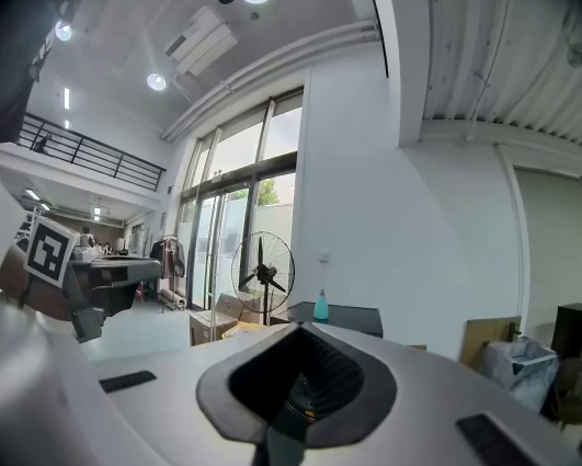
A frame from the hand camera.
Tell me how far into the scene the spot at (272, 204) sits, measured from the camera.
257.7 centimeters
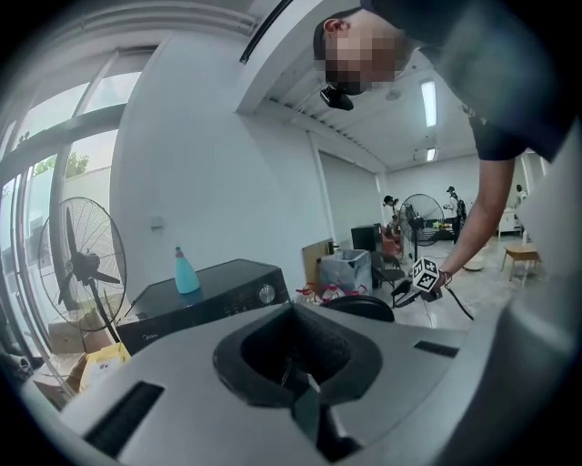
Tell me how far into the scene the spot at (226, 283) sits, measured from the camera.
46.9 centimeters
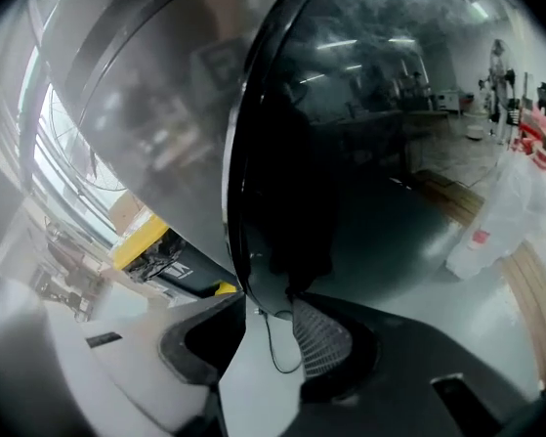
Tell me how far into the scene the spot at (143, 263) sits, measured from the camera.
37.3 centimeters
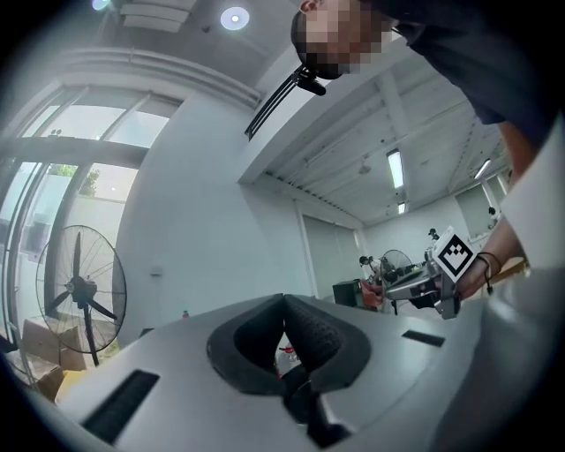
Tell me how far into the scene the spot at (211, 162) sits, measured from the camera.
158.2 centimeters
